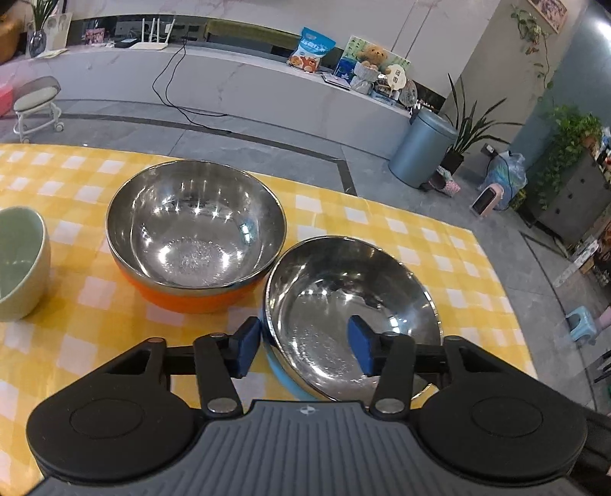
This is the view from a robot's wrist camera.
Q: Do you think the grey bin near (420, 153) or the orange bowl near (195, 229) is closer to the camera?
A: The orange bowl.
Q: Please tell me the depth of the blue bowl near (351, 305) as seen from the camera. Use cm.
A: 20.2 cm.
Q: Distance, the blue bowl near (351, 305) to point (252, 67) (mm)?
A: 1354 mm.
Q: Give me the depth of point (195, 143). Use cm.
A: 107.1 cm.
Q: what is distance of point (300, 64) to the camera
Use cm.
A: 128.9 cm.
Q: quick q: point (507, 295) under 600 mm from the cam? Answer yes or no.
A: No.
